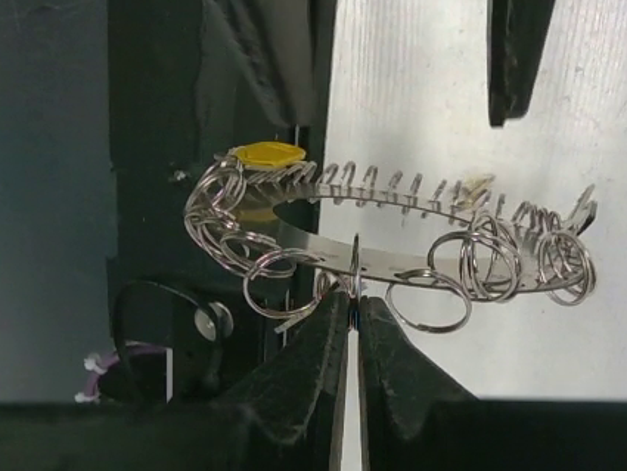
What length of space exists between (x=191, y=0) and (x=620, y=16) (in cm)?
26.4

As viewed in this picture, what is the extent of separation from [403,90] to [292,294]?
16.1 centimetres

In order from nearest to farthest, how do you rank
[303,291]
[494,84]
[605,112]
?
1. [494,84]
2. [605,112]
3. [303,291]

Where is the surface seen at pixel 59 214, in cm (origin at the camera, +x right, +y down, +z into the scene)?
(-19.1, -1.6, 45.7)

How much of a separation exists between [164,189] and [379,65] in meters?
0.176

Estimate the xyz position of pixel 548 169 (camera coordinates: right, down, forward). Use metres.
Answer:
(0.143, -0.040, 0.342)

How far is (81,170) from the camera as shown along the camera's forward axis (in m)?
0.441

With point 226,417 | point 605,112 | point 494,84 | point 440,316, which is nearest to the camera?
point 226,417

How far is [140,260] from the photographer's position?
44.4 centimetres

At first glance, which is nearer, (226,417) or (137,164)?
(226,417)

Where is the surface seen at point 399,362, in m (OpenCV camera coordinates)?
(0.014, 0.021, 0.095)

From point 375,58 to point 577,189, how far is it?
14.8 centimetres

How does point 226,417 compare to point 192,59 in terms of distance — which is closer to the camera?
point 226,417

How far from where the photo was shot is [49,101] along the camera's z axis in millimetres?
435

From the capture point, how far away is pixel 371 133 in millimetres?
371

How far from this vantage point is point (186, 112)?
0.405 metres

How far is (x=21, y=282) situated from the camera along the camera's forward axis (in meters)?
0.484

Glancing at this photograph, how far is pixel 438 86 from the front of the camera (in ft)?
1.150

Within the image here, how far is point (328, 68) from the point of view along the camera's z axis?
370 mm

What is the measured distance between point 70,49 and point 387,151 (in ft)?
0.774

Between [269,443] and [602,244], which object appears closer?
[269,443]

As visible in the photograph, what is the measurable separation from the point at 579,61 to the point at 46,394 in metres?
0.480

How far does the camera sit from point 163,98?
408mm
